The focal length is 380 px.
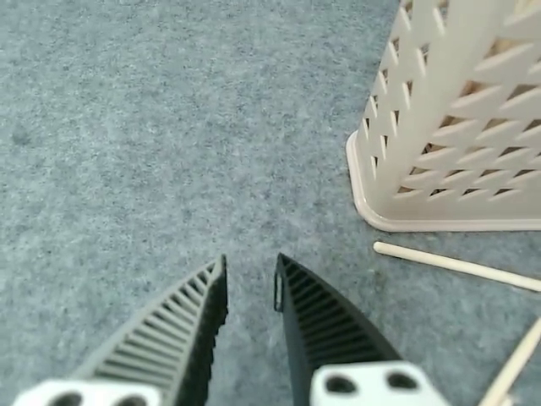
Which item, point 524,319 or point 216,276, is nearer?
point 216,276

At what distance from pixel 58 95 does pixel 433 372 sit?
10.94 inches

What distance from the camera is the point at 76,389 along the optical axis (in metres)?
0.072

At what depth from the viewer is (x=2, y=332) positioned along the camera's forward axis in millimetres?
179

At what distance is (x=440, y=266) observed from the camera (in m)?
0.188

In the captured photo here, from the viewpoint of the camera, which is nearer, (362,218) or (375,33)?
(362,218)

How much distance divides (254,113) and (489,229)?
153 millimetres

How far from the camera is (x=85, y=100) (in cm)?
25.9

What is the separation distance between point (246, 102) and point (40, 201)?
13.7cm

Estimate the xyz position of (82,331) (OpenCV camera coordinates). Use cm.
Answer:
(-8.6, 5.8, 17.6)

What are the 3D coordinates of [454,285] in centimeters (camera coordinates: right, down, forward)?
(8.9, 3.8, 18.5)

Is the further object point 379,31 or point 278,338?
point 379,31

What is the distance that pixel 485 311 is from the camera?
0.584ft

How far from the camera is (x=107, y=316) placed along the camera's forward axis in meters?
0.180

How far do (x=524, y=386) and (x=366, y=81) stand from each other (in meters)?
0.202

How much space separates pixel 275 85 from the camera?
0.877 feet

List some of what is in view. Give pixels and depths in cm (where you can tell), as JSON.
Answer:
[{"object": "chopstick", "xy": [456, 264], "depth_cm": 18.7}, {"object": "basket", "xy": [448, 127]}]

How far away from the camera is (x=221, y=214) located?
21.3 cm
